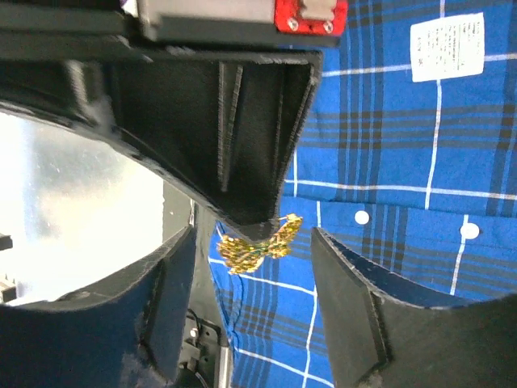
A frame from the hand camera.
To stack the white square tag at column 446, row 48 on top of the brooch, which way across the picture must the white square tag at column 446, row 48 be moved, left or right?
left
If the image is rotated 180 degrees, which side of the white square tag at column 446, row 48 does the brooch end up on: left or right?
right
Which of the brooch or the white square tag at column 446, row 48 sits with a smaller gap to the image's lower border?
the brooch
